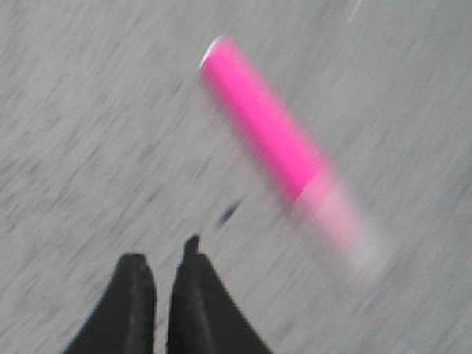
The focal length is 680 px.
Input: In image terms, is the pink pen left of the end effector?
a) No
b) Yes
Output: a)
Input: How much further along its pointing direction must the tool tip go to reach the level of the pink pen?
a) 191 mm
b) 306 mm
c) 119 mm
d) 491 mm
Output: c)
